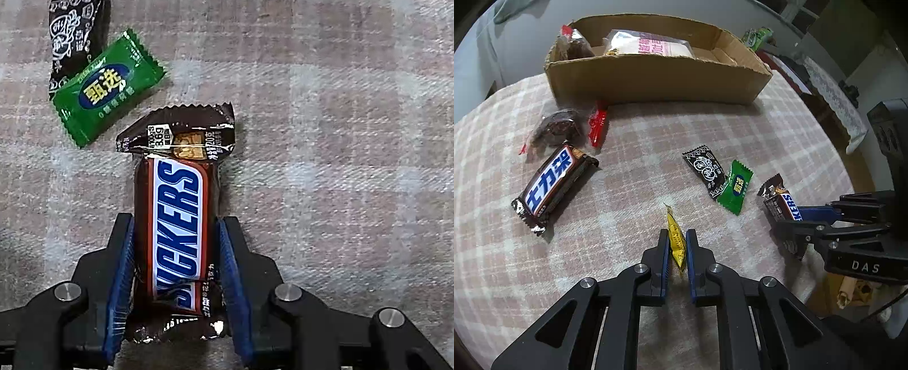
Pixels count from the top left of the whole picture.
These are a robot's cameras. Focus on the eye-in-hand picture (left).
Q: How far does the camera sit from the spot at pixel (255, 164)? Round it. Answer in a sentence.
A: Measured from the camera, the spot at pixel (255, 164) is 13 cm away.
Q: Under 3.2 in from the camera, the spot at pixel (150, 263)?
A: no
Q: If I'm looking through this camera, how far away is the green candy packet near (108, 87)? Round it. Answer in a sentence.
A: The green candy packet near (108, 87) sits 12 cm from the camera.
